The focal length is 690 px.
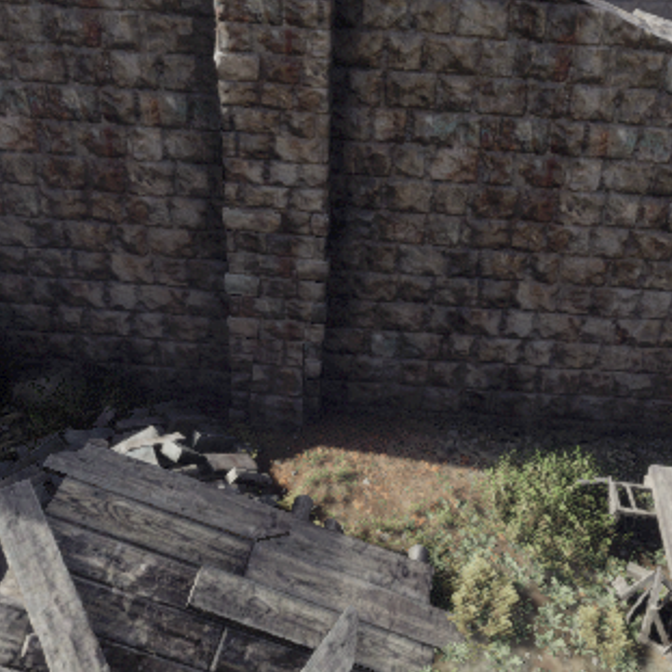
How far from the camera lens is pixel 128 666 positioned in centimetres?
696

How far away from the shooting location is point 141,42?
8.24m

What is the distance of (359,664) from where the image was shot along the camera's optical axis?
746 cm

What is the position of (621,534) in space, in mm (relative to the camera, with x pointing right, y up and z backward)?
(3695, -2485, -9087)

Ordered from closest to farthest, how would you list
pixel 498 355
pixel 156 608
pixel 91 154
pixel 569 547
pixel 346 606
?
pixel 156 608 → pixel 346 606 → pixel 569 547 → pixel 91 154 → pixel 498 355

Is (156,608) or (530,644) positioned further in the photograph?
(530,644)

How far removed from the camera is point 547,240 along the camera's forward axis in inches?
357

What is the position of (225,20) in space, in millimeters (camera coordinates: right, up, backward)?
(-1257, 3604, -7573)

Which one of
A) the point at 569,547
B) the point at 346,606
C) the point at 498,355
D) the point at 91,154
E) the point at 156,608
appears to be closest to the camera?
the point at 156,608

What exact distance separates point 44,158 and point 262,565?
19.0 feet

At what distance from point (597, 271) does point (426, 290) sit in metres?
2.40

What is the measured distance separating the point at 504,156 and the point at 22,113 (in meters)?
6.17

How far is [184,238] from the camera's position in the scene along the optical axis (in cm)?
975

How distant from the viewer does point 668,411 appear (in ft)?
34.0

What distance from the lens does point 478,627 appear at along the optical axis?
806 centimetres

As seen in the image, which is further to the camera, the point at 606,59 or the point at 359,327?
the point at 359,327

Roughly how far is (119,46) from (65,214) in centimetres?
256

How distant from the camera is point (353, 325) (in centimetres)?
1023

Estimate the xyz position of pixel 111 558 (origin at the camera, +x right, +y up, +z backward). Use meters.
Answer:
(-2.05, -1.99, -7.38)

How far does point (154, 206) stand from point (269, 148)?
202 cm

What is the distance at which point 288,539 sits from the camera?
7968 mm

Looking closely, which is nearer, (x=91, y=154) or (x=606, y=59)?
(x=606, y=59)

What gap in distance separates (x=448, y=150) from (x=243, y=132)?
8.43ft
